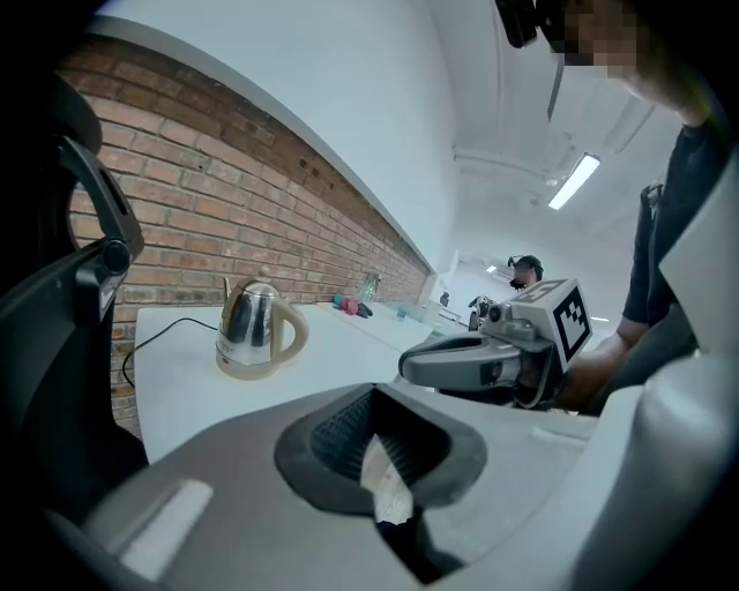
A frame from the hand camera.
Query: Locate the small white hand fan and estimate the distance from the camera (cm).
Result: can't see any small white hand fan
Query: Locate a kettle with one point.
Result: (256, 328)
